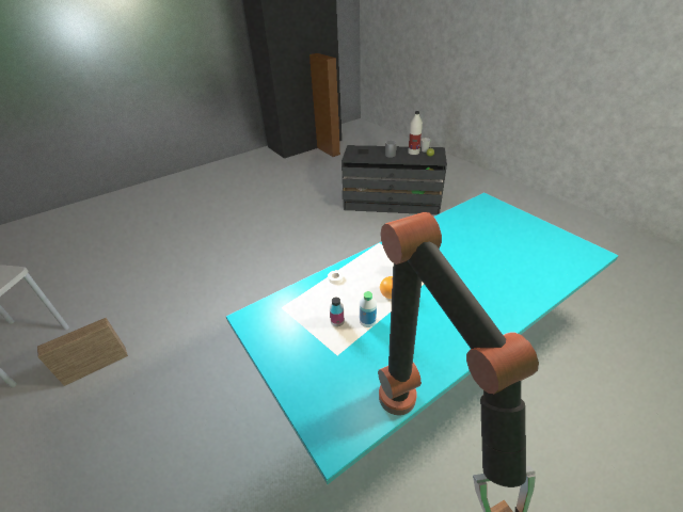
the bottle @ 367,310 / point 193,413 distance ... 1.11 m
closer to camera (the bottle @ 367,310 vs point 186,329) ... the bottle @ 367,310
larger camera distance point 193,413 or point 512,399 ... point 193,413
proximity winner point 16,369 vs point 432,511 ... point 432,511
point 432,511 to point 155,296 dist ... 1.96 m
